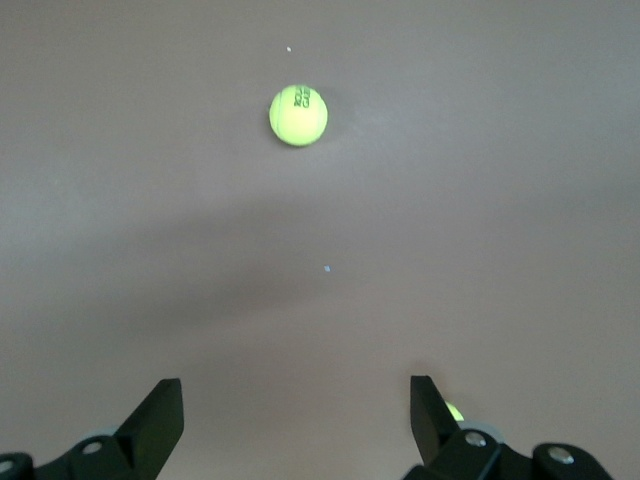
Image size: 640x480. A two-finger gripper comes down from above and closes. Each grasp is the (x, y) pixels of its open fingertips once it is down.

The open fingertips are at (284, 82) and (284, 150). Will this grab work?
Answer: Yes

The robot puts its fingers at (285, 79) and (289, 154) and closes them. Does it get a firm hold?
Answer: Yes

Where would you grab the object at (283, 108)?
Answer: [[262, 118], [334, 115]]

